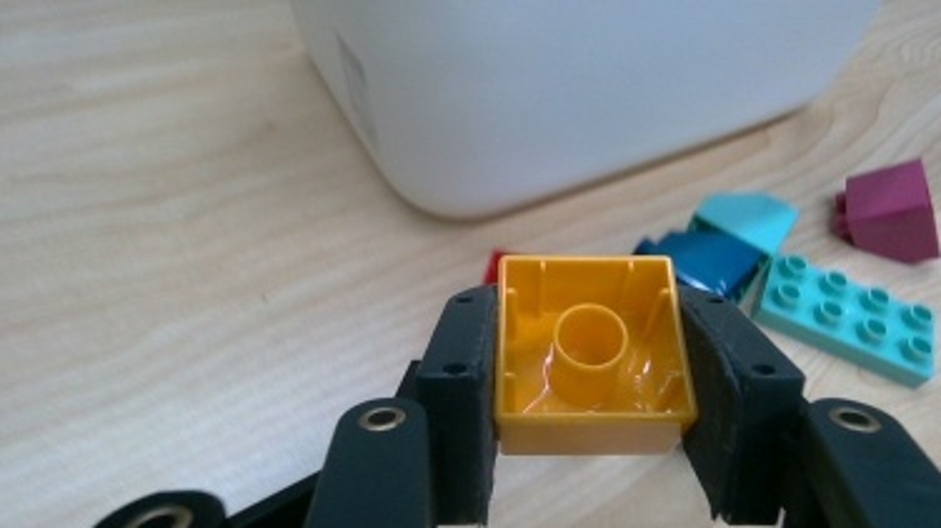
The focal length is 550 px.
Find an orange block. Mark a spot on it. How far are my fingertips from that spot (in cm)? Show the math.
Where the fingertips would meet: at (577, 337), depth ~ 11.4 cm
Orange block: at (594, 384), depth ~ 9.4 cm
Ahead = object depth - fingertip depth = 9.4 - 11.4 = -2.0 cm
Right of the fingertips ~ 0.1 cm
Down from the fingertips ~ 0.7 cm
Distance = sqrt(ahead**2 + right**2 + down**2) = sqrt((-2.0)**2 + 0.1**2 + 0.7**2) = 2.1 cm
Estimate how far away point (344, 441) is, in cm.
6.5
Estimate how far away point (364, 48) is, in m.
0.17
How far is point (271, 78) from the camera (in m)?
0.27
